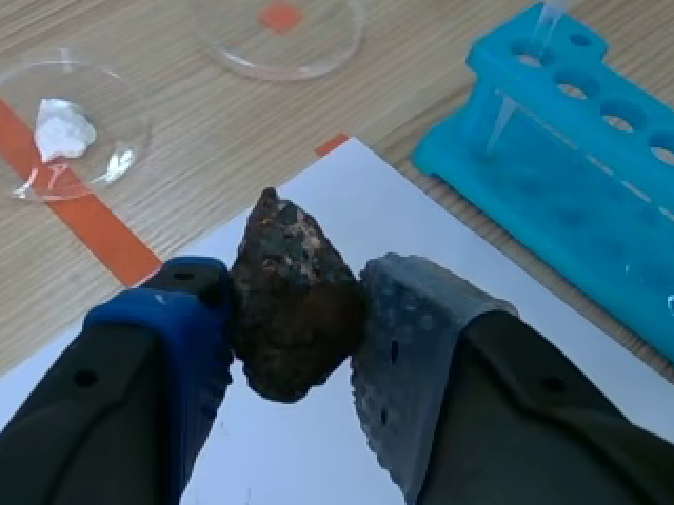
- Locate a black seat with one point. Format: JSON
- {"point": null}
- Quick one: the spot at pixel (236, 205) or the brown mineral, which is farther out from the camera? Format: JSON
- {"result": "spot at pixel (236, 205)"}
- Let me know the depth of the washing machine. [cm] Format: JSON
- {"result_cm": null}
